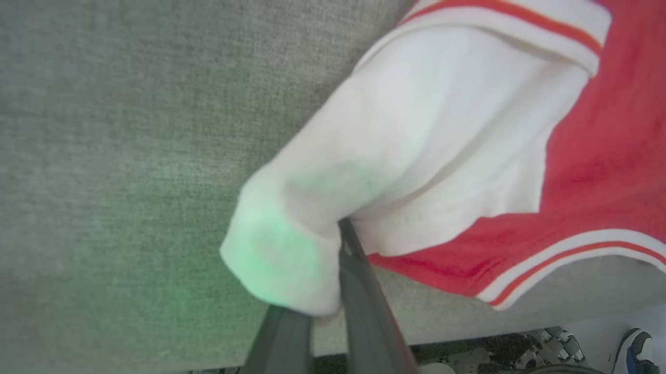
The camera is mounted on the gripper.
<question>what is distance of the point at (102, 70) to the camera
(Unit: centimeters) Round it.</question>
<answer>6cm</answer>
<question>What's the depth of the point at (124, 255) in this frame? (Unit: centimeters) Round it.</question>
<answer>8cm</answer>
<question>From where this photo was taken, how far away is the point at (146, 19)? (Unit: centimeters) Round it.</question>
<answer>6cm</answer>
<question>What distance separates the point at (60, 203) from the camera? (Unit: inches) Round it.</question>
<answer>3in</answer>
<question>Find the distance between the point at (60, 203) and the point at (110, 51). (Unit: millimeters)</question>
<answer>46mm</answer>
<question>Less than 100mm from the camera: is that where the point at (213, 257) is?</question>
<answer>yes</answer>
